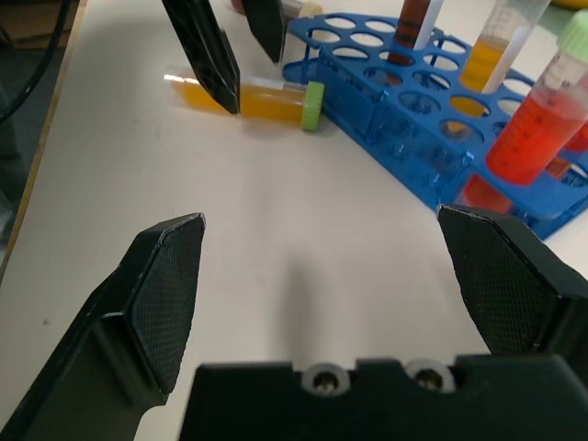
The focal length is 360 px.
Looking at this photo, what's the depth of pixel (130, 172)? Close to 208 millimetres.
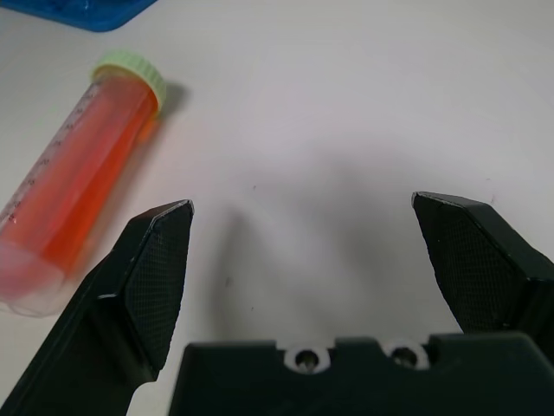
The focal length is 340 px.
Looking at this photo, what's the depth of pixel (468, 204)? Close to 80 millimetres.
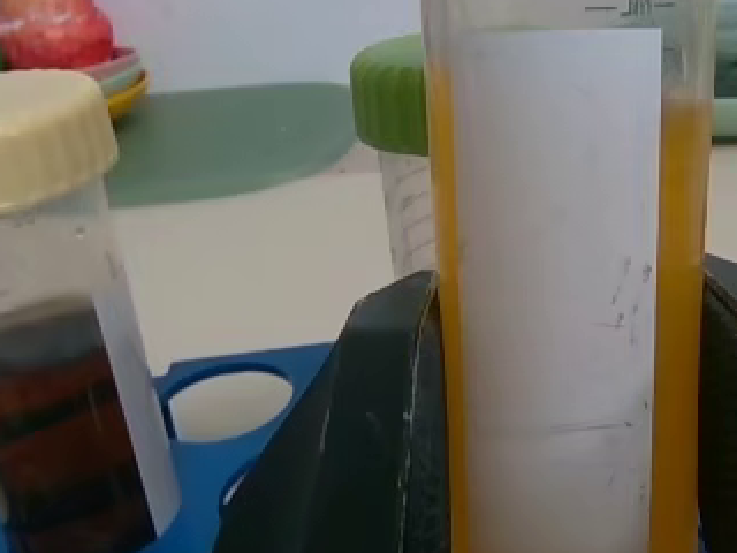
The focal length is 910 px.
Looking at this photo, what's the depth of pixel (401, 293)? Close to 93 millimetres.
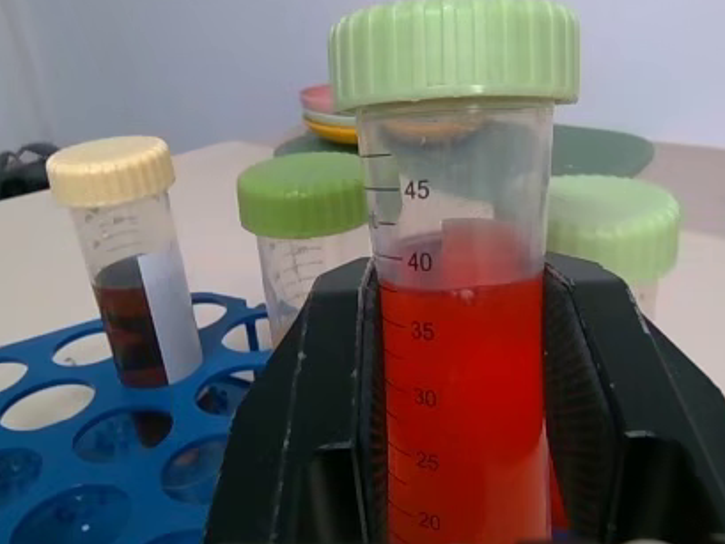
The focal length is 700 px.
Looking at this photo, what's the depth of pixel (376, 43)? Close to 80 millimetres.
